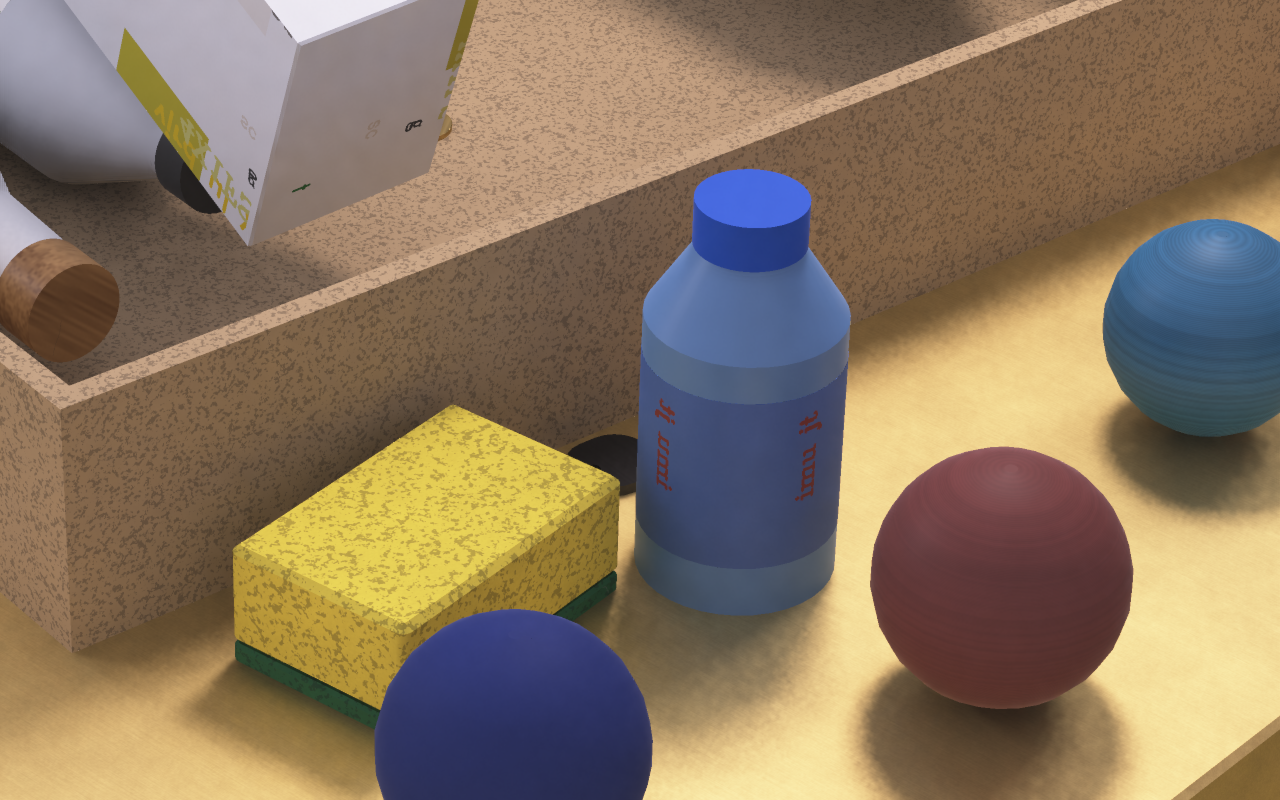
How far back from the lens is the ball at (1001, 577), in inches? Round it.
43
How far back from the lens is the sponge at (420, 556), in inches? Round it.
44
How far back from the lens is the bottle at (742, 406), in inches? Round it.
45
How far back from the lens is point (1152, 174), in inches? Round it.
53
